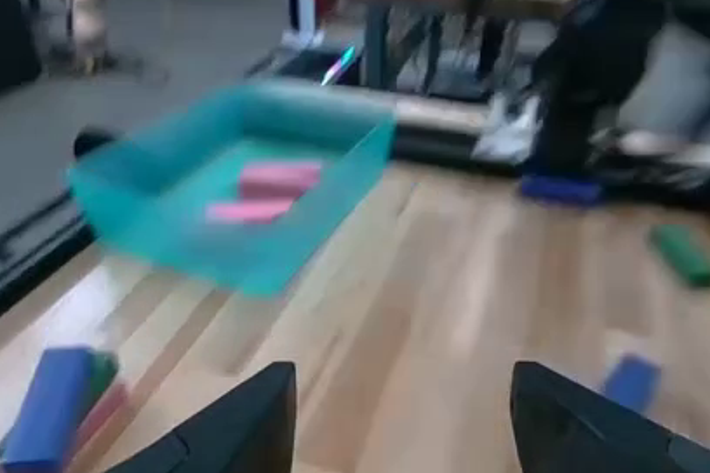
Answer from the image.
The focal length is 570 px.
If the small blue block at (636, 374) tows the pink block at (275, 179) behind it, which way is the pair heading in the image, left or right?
right
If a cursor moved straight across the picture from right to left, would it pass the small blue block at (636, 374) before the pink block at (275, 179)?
yes
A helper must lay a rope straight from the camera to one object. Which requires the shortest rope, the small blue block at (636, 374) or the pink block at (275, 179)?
the small blue block
